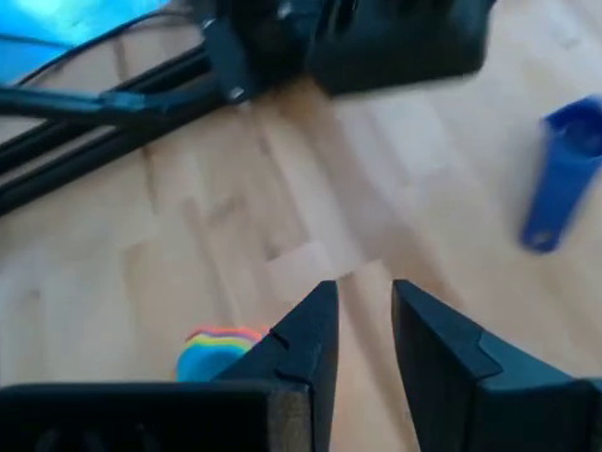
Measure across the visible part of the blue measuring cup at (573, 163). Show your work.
Actual size ≈ 13.0 cm
Endpoints: (556, 248), (587, 95)
Size in the image = √((587 - 556)² + (248 - 95)²) = 156 px
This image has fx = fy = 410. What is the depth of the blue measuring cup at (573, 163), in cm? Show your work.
Distance from the camera = focal length × actual size / size in the image = 410 × 13.0 / 156 = 34.2 cm
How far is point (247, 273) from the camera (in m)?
0.357
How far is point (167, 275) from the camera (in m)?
0.371
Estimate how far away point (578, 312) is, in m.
0.297
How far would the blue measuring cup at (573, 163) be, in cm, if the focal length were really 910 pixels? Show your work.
Distance from the camera = focal length × actual size / size in the image = 910 × 13.0 / 156 = 75.8 cm
